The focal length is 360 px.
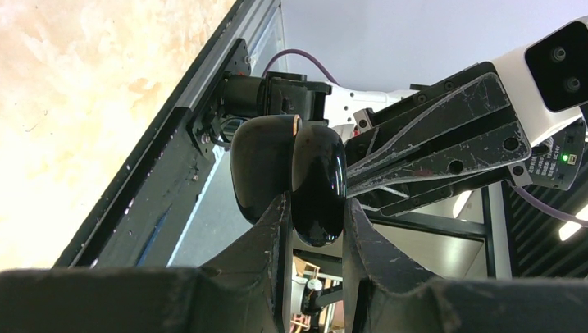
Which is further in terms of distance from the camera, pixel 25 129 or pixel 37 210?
pixel 37 210

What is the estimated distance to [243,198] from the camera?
0.15 metres

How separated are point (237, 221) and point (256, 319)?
62.6 centimetres

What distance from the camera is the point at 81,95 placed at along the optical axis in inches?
11.32

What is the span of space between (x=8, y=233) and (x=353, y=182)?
0.23 metres

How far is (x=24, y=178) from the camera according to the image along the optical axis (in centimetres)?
25.3

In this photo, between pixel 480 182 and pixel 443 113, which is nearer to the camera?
pixel 443 113

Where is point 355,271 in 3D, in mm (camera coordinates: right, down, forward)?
(16, 27, 93)

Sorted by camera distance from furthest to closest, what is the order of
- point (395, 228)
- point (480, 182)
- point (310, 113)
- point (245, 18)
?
point (395, 228) > point (245, 18) > point (310, 113) > point (480, 182)

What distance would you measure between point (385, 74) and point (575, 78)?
64.5cm

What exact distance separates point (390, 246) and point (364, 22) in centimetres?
70.9

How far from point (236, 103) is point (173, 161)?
0.405 ft

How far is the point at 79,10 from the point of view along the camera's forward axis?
0.27 metres

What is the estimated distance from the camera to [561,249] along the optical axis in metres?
3.11

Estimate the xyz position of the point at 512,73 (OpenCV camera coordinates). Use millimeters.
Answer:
(132, -56, 202)

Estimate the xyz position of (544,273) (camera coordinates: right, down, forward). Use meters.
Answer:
(2.422, 1.038, 3.265)

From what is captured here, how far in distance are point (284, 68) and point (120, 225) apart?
55.8cm

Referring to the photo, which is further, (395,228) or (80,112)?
(395,228)

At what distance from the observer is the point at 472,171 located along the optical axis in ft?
0.64

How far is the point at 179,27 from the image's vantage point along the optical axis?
1.318 feet

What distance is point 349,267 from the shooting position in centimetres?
10.8

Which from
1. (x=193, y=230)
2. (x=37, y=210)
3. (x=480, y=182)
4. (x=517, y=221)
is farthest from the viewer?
(x=517, y=221)

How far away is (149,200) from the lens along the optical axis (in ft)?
1.31
